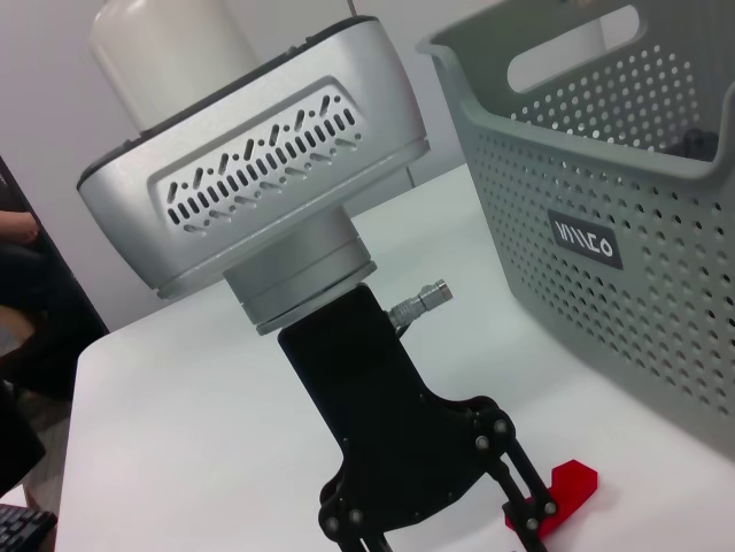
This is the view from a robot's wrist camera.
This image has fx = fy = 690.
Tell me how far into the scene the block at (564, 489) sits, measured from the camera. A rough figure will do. That's 34 centimeters.
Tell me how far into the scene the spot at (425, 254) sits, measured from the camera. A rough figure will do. That's 63 centimeters.
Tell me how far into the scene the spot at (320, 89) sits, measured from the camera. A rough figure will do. That's 23 centimeters.
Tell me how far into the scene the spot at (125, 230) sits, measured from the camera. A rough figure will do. That's 23 centimeters.
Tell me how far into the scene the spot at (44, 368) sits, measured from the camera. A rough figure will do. That's 216 centimeters.
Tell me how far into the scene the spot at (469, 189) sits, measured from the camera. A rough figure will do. That's 72 centimeters.
